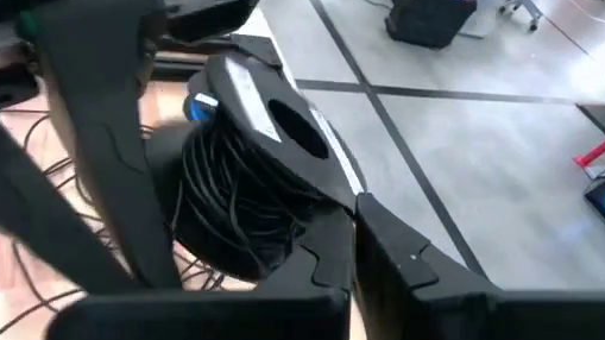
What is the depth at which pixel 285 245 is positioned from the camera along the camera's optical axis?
12.0cm

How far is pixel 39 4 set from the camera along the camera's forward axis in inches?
3.68

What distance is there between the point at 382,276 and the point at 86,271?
76mm

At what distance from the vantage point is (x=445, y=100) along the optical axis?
2369mm

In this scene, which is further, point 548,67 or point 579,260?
point 548,67

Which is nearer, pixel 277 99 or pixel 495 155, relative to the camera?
pixel 277 99

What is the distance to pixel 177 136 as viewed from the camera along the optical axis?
0.400ft

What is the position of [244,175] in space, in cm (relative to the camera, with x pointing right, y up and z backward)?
(-1.7, -0.1, -11.5)

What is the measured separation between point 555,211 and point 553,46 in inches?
100.40

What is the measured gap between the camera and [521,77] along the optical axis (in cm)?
302.8

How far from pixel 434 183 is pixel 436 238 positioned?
314mm

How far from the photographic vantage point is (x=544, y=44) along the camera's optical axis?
3688 mm

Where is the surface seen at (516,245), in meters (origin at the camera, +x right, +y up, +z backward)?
(0.996, -0.350, -1.757)

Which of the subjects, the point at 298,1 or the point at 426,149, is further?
the point at 298,1

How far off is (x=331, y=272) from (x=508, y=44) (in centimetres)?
397.9

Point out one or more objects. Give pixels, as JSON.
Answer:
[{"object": "cords", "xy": [43, 302]}]

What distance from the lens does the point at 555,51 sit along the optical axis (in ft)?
12.05

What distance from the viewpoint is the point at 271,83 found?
0.467ft
